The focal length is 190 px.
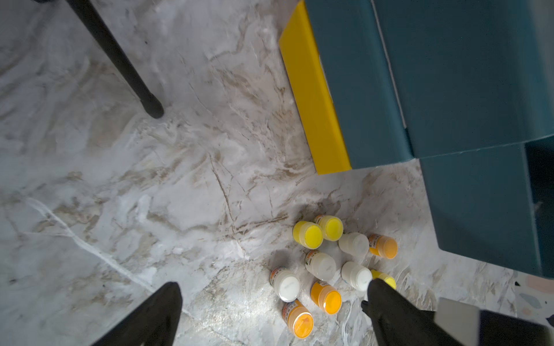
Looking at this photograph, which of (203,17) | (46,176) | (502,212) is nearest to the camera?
(502,212)

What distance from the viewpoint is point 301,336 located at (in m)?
0.254

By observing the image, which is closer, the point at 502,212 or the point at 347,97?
the point at 502,212

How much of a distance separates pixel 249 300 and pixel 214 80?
0.287 metres

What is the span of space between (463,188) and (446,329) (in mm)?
94

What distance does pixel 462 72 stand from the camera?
127mm

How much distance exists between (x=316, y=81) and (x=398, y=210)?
0.949 ft

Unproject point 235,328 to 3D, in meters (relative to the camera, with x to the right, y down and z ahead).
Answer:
(-0.051, 0.183, 0.257)

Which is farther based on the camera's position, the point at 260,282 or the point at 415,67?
the point at 260,282

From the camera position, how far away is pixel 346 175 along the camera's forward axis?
0.337 metres

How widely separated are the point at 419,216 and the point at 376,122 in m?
0.314

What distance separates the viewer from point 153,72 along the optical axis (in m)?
0.241

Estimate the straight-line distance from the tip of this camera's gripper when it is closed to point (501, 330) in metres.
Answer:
0.134

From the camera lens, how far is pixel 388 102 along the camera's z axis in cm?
17.4

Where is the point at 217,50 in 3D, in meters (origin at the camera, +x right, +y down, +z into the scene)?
(-0.078, -0.170, 0.271)

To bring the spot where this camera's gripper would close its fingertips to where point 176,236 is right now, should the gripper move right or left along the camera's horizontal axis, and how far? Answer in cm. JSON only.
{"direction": "left", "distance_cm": 12.0}

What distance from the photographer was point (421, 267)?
0.393 metres

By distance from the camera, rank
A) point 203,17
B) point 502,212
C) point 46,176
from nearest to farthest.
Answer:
point 502,212 < point 46,176 < point 203,17

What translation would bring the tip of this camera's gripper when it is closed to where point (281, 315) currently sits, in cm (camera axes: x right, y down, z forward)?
(1.1, 13.3, 18.6)

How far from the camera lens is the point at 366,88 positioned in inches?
7.43

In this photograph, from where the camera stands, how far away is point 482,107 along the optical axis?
0.123 metres

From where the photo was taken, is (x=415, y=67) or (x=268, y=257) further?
(x=268, y=257)

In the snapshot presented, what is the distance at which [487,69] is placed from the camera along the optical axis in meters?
0.116

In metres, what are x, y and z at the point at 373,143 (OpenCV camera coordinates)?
(0.103, -0.036, 0.200)

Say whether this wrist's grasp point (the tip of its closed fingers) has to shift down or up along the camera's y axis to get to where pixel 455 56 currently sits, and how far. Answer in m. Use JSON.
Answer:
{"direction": "up", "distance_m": 0.127}

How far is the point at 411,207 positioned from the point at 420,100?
0.309 meters

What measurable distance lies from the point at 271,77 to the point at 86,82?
0.225 m
